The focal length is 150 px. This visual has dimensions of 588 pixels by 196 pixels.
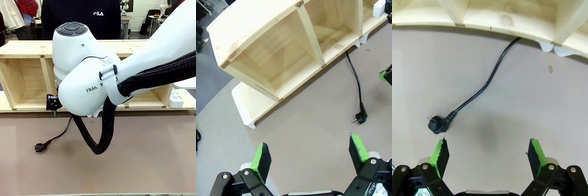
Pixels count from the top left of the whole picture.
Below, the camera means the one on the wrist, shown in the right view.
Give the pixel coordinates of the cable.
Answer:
(486, 85)

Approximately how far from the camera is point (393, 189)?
0.207 ft

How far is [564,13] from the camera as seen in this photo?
0.18m

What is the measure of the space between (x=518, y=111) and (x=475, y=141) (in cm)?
11.5

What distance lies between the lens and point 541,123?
301 mm

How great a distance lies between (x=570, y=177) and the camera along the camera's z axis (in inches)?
2.97

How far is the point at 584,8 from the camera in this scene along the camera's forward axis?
122 millimetres

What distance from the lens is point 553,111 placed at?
0.981 feet

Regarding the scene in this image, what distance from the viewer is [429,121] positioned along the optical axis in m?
0.33

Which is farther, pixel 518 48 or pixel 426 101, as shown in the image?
pixel 426 101

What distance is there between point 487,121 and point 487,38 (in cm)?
18.3

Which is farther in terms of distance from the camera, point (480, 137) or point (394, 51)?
point (394, 51)

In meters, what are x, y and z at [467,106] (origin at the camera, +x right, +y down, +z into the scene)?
(-0.048, 0.019, 0.319)

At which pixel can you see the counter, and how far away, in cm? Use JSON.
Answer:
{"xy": [555, 114], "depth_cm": 29.8}

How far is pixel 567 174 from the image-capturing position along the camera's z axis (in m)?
0.08

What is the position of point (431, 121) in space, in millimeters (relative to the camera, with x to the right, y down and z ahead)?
(-125, 51, 295)

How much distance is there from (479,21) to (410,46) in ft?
0.70

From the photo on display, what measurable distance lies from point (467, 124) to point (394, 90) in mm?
225

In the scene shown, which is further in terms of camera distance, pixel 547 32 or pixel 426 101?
pixel 426 101
